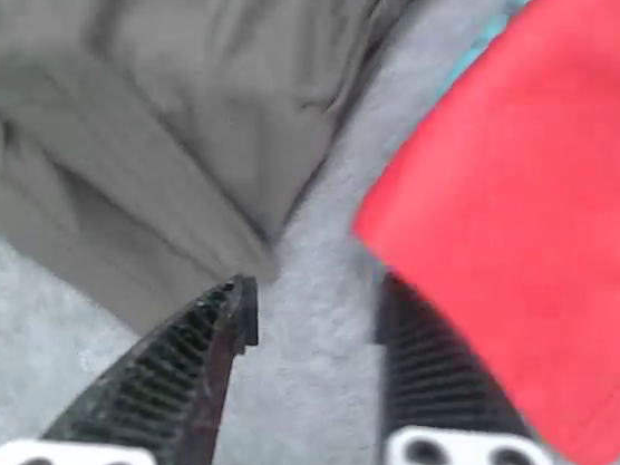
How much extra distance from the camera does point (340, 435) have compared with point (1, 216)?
5.2 cm.
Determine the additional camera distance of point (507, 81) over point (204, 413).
7.7 cm.
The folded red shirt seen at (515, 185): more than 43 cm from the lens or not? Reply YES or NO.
NO.
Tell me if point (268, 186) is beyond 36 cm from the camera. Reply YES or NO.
NO.
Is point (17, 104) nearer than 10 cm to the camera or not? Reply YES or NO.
NO.
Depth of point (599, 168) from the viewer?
19.2 cm.
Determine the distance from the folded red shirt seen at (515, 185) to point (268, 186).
9.2 cm.
